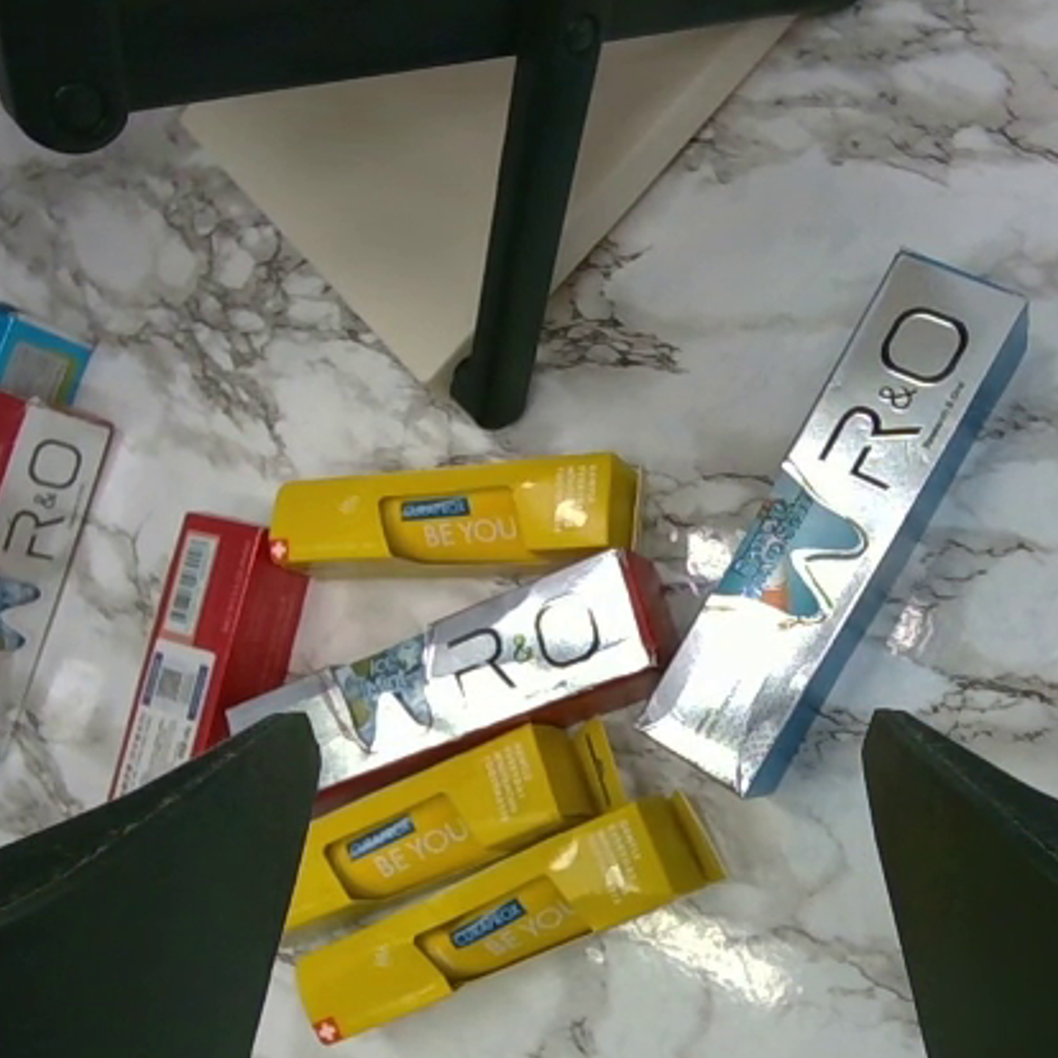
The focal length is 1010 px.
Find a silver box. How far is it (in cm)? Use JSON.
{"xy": [934, 353], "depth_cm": 32.6}
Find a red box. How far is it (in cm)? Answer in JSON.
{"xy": [228, 612], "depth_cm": 42.6}
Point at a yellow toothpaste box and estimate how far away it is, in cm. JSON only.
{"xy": [535, 778], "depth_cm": 36.7}
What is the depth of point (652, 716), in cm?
34.3
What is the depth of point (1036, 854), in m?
0.090
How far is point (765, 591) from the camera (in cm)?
33.6
